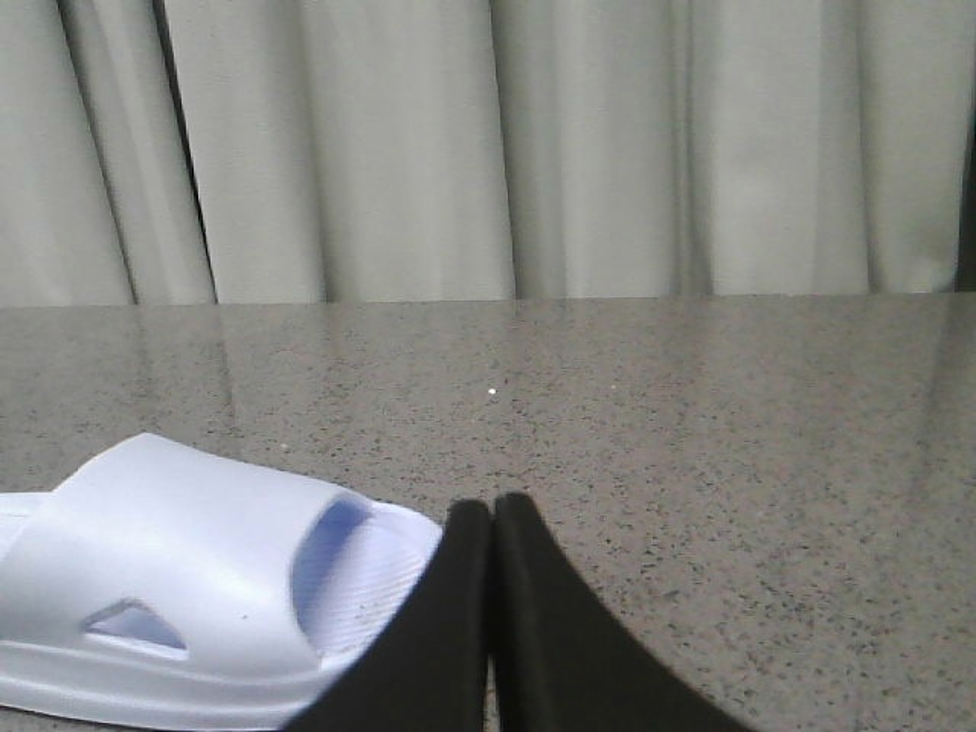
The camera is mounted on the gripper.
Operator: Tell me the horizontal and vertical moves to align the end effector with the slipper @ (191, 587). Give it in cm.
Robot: Left by 8.6 cm, down by 6.9 cm
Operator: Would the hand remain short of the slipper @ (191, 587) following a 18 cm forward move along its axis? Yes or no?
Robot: No
